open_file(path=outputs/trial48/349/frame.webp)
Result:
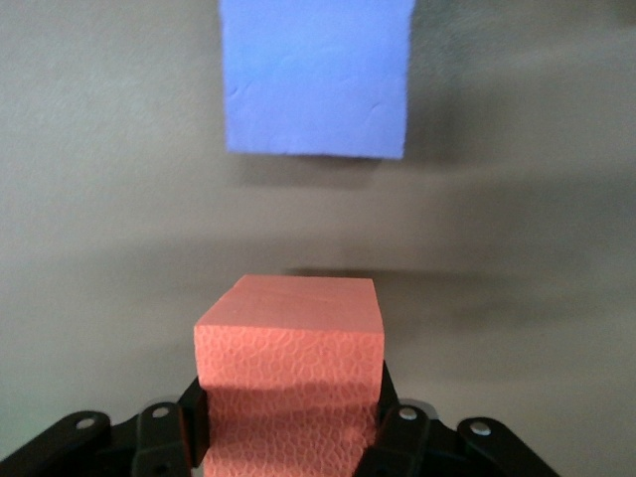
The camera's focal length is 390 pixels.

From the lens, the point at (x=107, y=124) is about 189 mm away.
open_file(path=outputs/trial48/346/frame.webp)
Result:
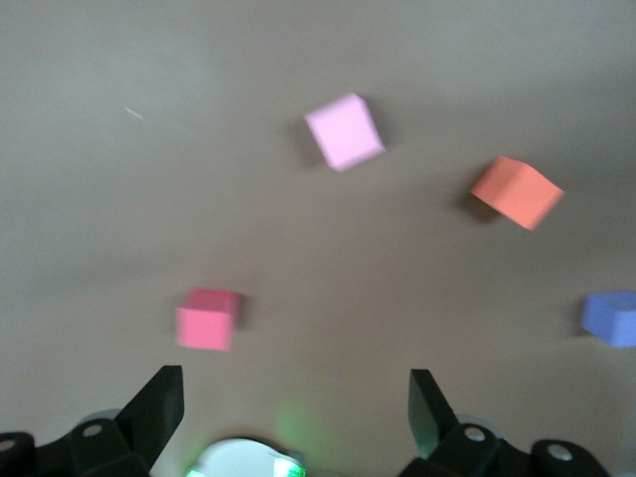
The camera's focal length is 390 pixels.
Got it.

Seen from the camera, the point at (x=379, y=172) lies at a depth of 502 mm.
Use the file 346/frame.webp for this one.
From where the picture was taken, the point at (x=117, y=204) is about 498 mm away.
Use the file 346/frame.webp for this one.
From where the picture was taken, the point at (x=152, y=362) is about 593 mm away.
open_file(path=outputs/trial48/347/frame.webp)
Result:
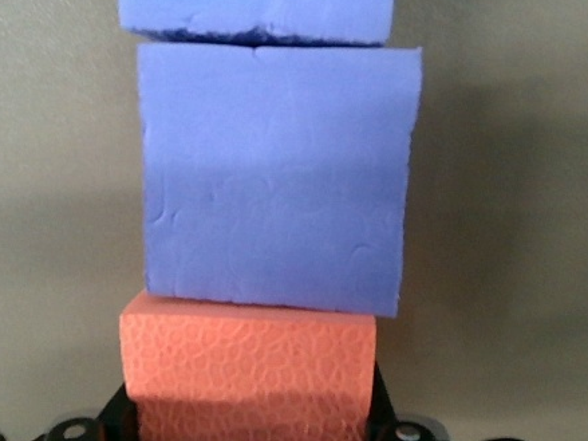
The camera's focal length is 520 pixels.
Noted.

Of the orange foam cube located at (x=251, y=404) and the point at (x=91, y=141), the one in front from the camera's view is the orange foam cube located at (x=251, y=404).
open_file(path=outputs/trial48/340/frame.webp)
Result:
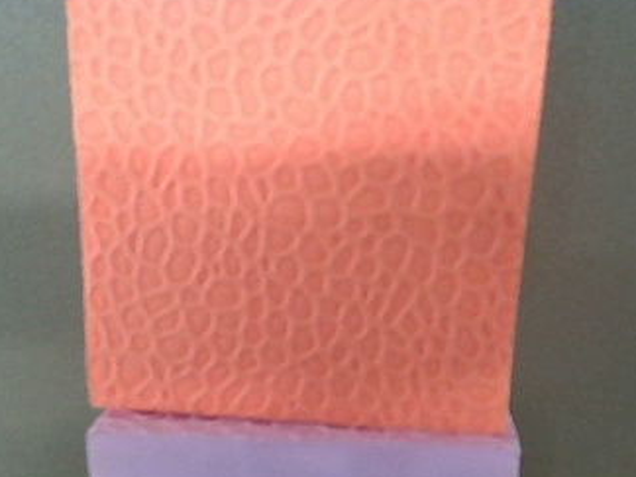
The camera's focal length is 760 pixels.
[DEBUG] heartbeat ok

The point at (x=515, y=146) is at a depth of 84 mm.
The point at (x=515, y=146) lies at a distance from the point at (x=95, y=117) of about 48 mm.
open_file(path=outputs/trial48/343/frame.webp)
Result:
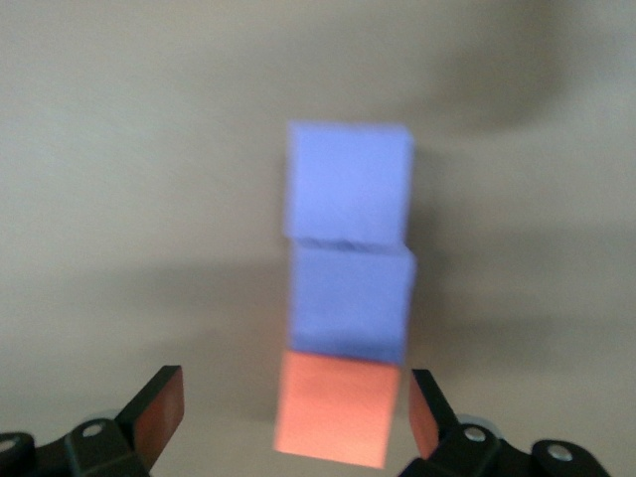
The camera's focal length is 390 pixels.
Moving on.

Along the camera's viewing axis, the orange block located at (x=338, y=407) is 214 mm out.
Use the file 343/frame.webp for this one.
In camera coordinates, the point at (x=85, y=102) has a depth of 252 mm.
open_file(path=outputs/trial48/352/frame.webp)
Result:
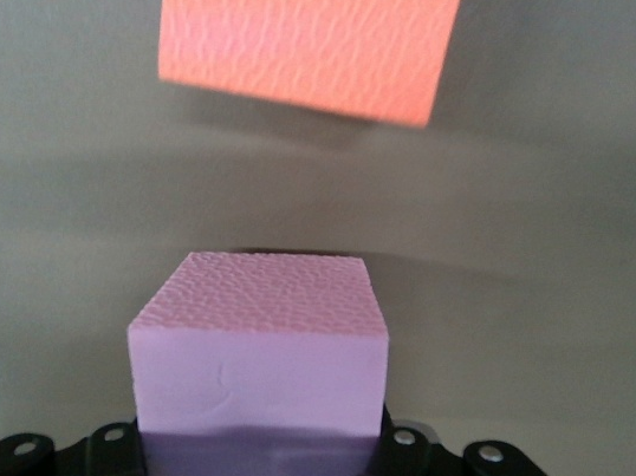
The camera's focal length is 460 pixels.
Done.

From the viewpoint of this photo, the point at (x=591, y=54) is 142 mm away.
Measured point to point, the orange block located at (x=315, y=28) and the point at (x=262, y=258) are 75 mm apart.
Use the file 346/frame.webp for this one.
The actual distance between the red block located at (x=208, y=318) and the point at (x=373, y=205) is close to 266 mm.
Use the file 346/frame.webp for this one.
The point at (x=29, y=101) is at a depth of 446 mm.
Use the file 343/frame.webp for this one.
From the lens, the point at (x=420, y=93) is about 237 mm away.
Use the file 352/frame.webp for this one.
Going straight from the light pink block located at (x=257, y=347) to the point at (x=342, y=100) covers 64 mm.
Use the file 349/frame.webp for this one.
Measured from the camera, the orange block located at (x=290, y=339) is 114 mm away.
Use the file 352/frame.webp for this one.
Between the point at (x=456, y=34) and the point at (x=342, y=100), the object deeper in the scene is the point at (x=456, y=34).
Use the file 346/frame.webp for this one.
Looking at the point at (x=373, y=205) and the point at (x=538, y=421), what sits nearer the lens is the point at (x=373, y=205).
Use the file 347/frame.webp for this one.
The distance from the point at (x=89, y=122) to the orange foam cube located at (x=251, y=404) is 108 mm.
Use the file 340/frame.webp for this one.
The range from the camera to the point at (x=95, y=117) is 90 mm.
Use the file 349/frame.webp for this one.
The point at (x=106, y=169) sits 195 mm from the camera.
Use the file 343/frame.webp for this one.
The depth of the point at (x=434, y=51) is 232 mm.
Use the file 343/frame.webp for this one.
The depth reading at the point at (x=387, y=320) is 204 mm.
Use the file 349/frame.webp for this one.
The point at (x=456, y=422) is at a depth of 213 mm.
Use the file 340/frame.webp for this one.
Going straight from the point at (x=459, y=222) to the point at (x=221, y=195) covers 28 mm.
